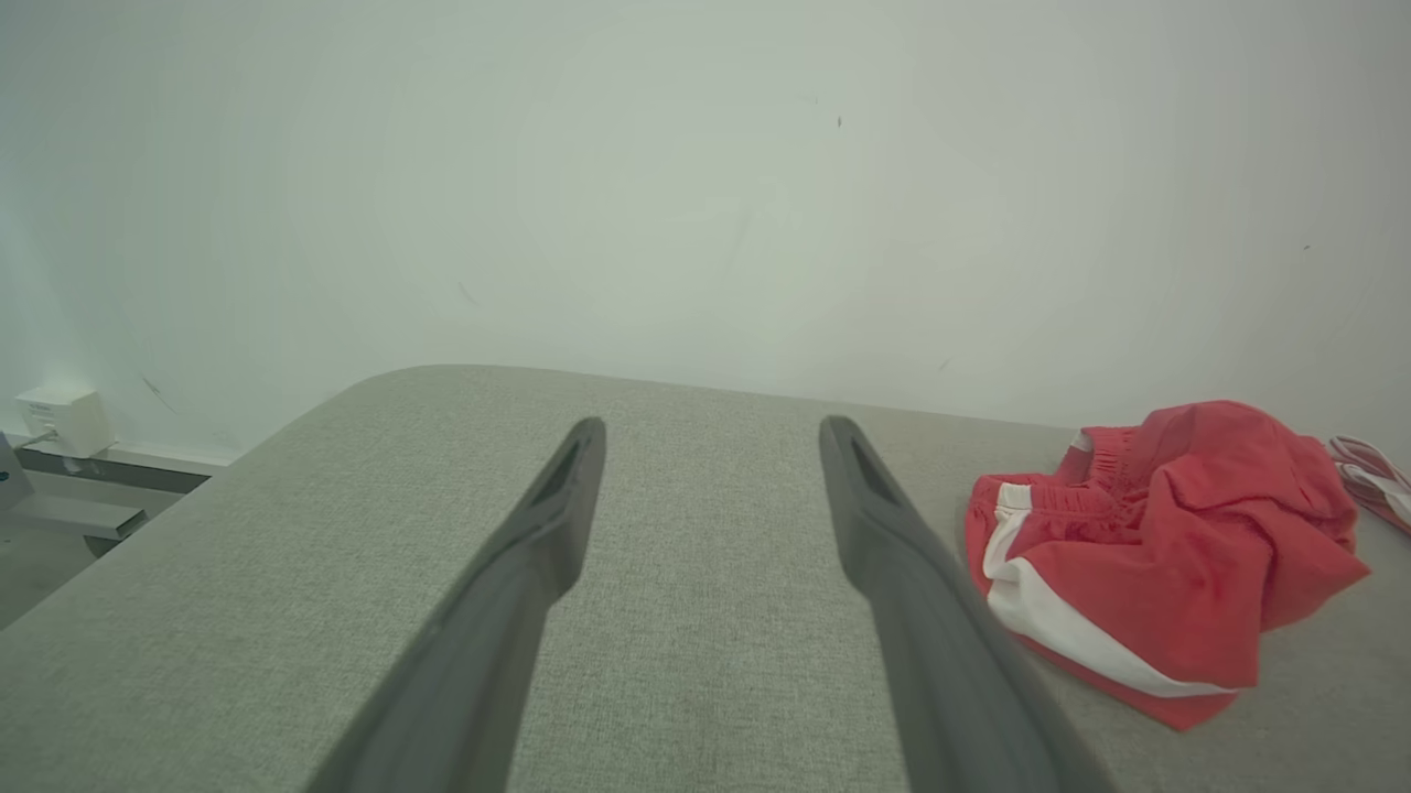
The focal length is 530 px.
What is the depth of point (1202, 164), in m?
0.548
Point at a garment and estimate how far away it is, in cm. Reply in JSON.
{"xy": [1149, 554], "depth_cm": 23.3}
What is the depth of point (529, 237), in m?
0.603
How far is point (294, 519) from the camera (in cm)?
29.1
